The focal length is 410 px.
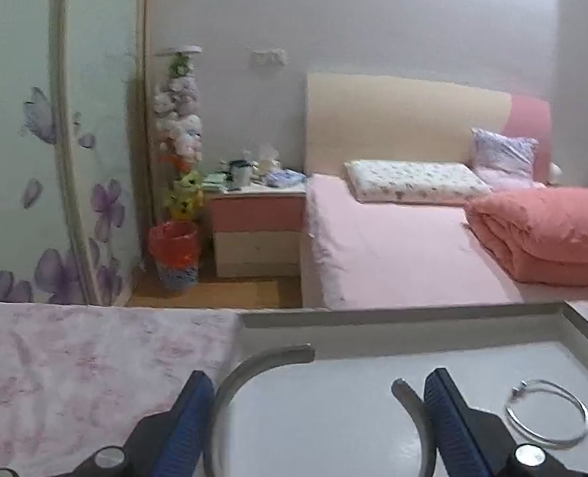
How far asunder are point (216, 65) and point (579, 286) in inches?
77.10

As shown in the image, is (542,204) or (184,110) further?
(184,110)

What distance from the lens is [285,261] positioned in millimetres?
2008

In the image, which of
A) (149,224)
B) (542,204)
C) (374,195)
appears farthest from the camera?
(149,224)

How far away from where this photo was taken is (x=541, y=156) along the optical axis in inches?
81.53

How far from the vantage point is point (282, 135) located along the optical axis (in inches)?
84.43

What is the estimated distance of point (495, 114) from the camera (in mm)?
2023

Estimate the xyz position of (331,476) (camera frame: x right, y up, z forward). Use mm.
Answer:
(21, -142, 212)

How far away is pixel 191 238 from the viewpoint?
188.9 cm

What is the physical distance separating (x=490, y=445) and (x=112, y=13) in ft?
6.636

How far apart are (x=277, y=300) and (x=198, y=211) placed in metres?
0.627

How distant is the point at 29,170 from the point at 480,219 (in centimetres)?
159.9

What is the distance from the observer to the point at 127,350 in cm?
33.1

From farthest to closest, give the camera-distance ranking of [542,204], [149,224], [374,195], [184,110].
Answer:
1. [149,224]
2. [184,110]
3. [374,195]
4. [542,204]

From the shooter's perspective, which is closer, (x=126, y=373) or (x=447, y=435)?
(x=447, y=435)

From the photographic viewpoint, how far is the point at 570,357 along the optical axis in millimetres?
304

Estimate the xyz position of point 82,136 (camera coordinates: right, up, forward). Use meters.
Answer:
(-0.829, 0.415, 1.399)

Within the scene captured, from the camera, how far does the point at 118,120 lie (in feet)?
5.708

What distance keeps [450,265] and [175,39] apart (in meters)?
1.788

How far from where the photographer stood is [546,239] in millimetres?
1020

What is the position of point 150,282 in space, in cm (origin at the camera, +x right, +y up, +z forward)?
(-75.4, -21.6, 201.9)

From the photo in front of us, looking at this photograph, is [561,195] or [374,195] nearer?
[561,195]

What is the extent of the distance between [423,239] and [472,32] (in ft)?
4.673
